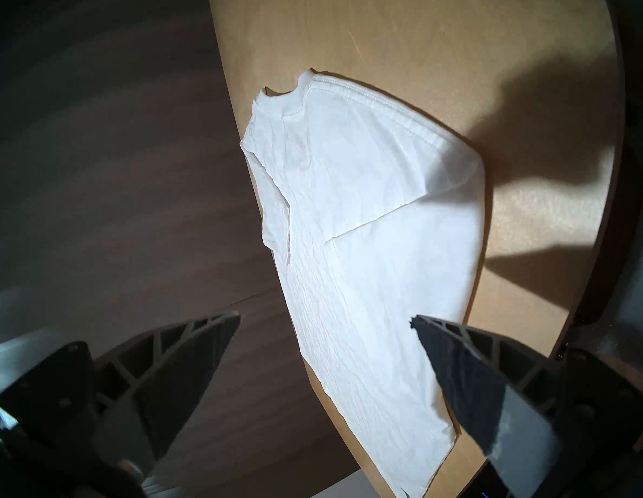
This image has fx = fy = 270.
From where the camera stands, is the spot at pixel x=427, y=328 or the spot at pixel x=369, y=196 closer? the spot at pixel x=427, y=328
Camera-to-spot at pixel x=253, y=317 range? 53.8 inches
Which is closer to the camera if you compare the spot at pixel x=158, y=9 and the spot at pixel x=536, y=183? the spot at pixel x=536, y=183
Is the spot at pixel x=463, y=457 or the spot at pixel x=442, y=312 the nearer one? the spot at pixel x=442, y=312
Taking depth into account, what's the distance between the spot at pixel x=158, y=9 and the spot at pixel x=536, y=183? 45.9 inches
